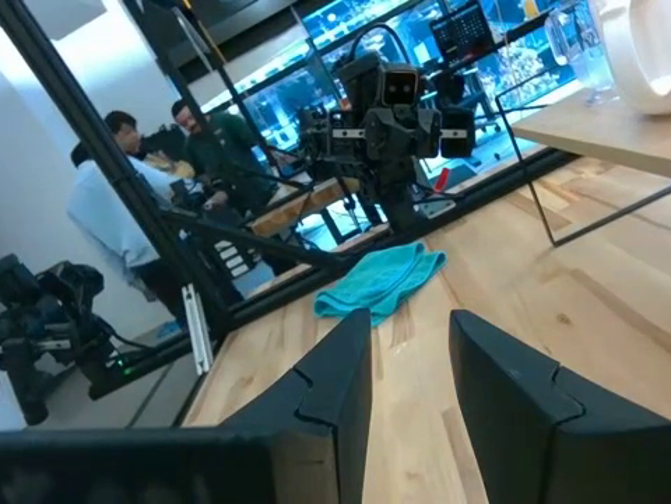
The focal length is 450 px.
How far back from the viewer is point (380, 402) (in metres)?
0.414

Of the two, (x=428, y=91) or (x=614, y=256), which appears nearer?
(x=614, y=256)

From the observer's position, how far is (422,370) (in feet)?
1.389

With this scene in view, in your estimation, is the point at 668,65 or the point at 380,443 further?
the point at 380,443

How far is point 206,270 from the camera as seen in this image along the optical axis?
79.1cm

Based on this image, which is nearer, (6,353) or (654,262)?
(654,262)

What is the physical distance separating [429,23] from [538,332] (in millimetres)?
4256

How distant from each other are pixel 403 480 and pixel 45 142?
431.3 centimetres

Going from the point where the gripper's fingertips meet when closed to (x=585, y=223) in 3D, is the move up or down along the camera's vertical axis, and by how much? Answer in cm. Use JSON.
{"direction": "up", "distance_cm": 5.2}

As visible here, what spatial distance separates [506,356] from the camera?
79 millimetres

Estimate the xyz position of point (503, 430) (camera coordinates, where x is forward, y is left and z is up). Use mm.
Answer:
(75, -29, -31)

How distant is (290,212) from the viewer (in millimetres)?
1806

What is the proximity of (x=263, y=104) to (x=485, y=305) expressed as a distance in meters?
4.764

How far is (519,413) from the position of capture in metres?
0.069

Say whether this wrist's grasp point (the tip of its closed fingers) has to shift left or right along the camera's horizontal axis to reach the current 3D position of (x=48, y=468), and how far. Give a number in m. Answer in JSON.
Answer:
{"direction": "left", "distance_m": 0.042}

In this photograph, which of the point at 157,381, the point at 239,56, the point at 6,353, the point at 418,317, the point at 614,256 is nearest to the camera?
the point at 614,256

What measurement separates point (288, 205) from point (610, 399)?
1.791m

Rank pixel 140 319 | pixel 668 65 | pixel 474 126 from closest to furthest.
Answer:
pixel 668 65 → pixel 474 126 → pixel 140 319

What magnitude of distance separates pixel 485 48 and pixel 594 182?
12.668 ft

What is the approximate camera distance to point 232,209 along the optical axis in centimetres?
207.7

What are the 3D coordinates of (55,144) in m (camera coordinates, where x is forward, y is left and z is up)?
(3.802, 2.215, 0.850)

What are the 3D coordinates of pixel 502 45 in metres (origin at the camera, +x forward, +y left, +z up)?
(3.879, -1.480, 1.824)

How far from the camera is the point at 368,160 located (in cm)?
57.7

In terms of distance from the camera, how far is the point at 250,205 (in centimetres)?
208.9

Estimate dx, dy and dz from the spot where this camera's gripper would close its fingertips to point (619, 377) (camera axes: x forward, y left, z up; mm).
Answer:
(188, -176, -68)

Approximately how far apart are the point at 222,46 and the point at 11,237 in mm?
2657

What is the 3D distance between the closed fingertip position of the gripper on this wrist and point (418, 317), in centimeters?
42.0
